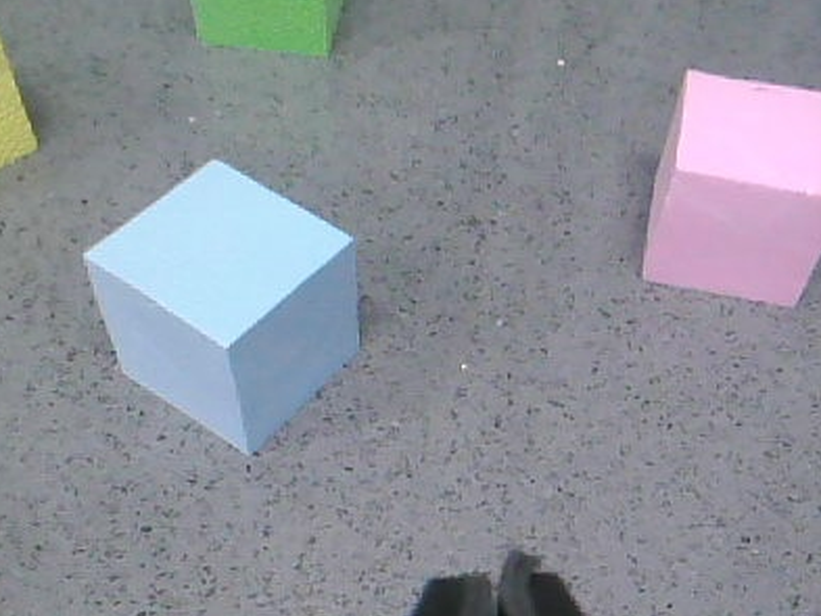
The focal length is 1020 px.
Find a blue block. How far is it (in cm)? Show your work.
Position in the image: (224, 289)
Endpoints: (144, 210), (321, 388)
Span in pixels = sqrt((321 - 144)^2 + (388 - 210)^2) = 251 px
Actual span ≈ 8.3 cm
Distance = focal length * actual span / span in pixels = 1020 * 8.3 / 251 = 33.7 cm
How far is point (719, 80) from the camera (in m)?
0.397
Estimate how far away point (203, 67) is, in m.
0.468
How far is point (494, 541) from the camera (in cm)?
33.9
